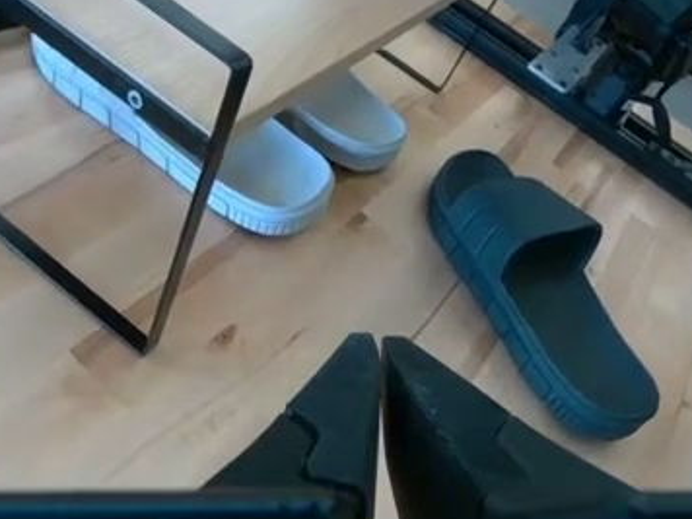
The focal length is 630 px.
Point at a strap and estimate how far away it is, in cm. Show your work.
Location: (508, 214)
Endpoints: (454, 231), (592, 218)
Span in pixels = √((592 − 454)² + (231 − 218)²) = 139 px
Actual span ≈ 9.6 cm
Distance from the camera = focal length × actual span / span in pixels = 630 × 9.6 / 139 = 43.5 cm
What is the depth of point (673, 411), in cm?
44.7
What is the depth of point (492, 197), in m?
0.45
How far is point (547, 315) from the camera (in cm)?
41.9
